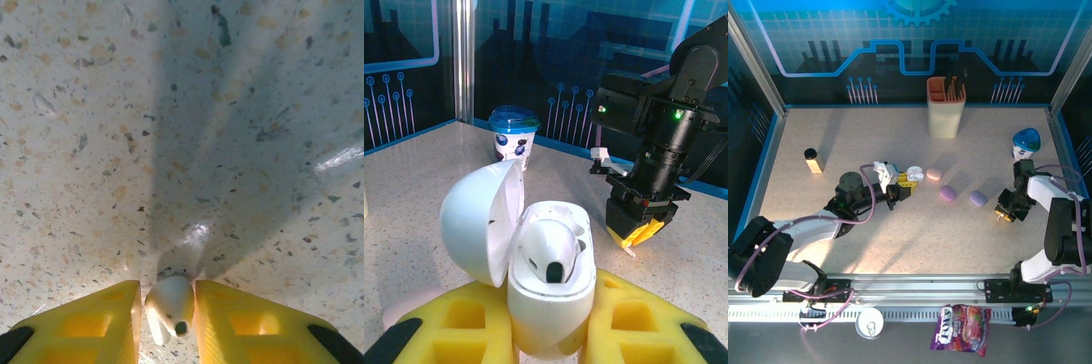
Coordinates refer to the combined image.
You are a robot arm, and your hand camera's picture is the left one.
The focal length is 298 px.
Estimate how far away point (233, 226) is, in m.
0.081
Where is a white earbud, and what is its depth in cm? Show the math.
Pixel: (173, 304)
Edges: (169, 277), (169, 340)
Size in pixels = 340 − 277 = 63 px
Real size ≈ 1.9 cm
Distance from the camera = focal length × real size ÷ size in pixels = 298 × 1.9 ÷ 63 = 9.0 cm
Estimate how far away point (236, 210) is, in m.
0.078
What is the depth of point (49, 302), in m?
0.110
